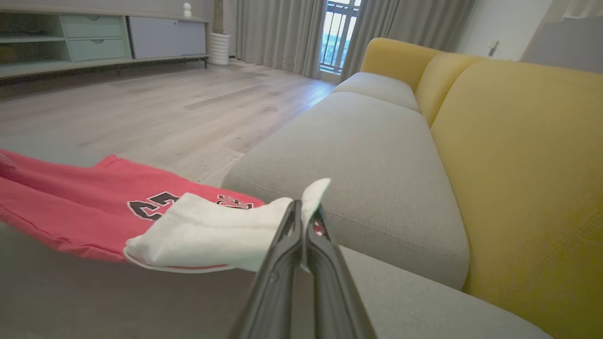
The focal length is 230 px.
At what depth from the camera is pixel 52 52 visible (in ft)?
4.842

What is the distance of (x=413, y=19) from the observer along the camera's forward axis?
2693 mm

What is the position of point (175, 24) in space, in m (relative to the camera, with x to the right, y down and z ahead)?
(-1.180, -1.526, 2.110)

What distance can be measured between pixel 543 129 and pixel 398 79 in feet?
6.970

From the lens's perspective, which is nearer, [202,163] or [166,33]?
[202,163]

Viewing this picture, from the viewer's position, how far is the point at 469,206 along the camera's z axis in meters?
0.559

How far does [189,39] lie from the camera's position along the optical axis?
232.6cm

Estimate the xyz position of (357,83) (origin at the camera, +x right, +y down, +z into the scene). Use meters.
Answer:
(0.391, -0.739, 1.635)

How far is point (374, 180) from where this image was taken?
1.766 feet

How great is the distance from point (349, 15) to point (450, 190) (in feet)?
10.972

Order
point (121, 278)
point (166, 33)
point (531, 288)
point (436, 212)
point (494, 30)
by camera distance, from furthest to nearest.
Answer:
point (166, 33) > point (494, 30) > point (436, 212) > point (531, 288) > point (121, 278)

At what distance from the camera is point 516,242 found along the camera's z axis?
15.27 inches

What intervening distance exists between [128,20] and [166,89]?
0.561m

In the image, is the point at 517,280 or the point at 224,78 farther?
the point at 224,78

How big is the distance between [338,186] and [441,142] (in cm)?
71.6

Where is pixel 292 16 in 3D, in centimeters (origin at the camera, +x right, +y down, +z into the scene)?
(-13.2, -234.3, 311.6)

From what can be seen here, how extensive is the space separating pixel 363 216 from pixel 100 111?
172.9cm

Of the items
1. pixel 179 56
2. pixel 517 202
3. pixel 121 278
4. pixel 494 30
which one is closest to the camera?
pixel 121 278

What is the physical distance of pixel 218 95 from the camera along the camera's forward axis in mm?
1971

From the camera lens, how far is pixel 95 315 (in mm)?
201

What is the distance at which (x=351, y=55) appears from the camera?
10.250 ft

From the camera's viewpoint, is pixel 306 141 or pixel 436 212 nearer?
pixel 436 212

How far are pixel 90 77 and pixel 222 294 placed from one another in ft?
8.298
